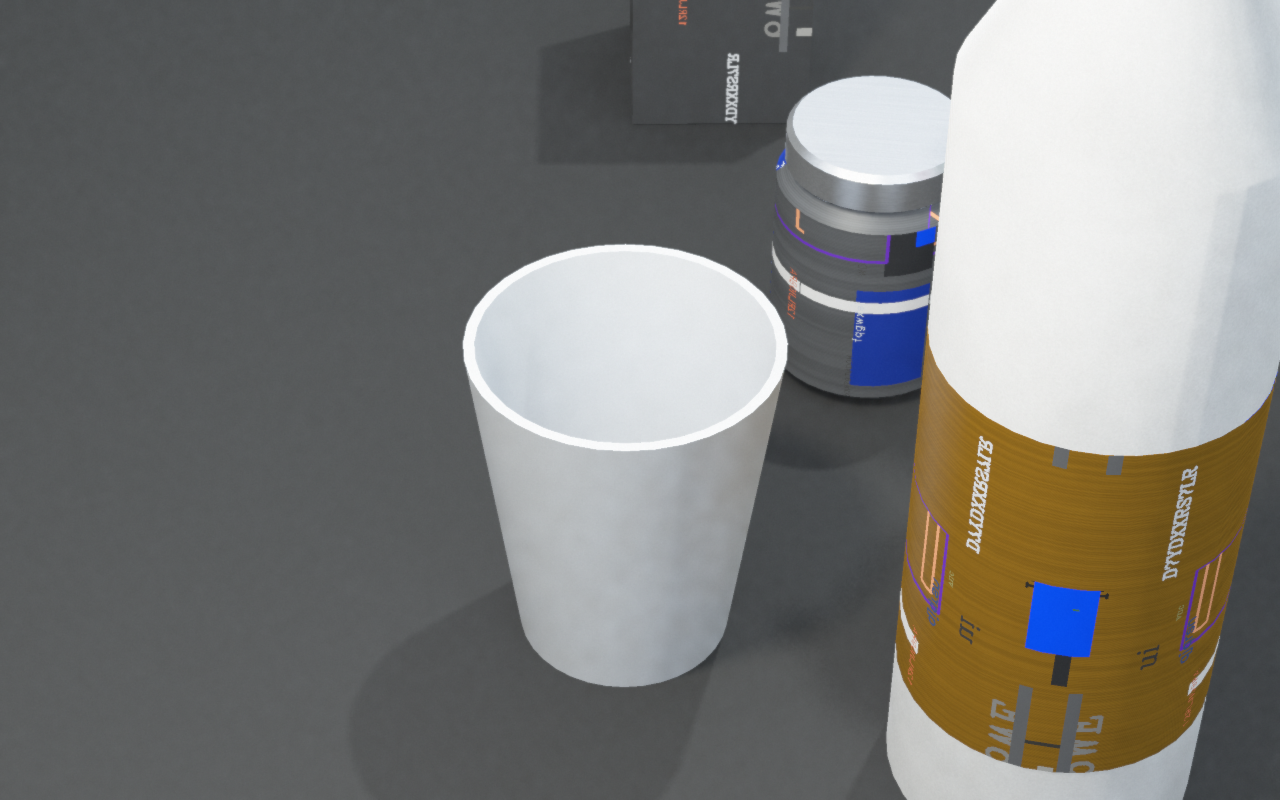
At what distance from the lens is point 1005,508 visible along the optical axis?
0.650m

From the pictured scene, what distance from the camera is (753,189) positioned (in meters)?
0.971

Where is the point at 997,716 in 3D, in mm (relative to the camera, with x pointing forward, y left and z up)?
(695, -96, -85)

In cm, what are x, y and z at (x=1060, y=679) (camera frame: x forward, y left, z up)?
(67.9, -11.0, -7.3)

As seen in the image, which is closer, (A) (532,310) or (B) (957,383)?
(B) (957,383)

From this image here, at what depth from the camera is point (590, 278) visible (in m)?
0.769

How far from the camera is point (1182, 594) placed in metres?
0.666

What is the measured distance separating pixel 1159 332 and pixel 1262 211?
37 mm

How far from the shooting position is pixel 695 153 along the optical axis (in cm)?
98.8

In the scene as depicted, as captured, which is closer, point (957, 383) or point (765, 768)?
point (957, 383)

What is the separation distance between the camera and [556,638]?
77.2 centimetres

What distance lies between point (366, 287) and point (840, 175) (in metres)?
0.194

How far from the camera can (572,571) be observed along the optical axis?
2.436ft

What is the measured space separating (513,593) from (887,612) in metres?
0.116

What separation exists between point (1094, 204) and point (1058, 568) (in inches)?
4.42

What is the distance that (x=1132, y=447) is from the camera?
2.052 ft
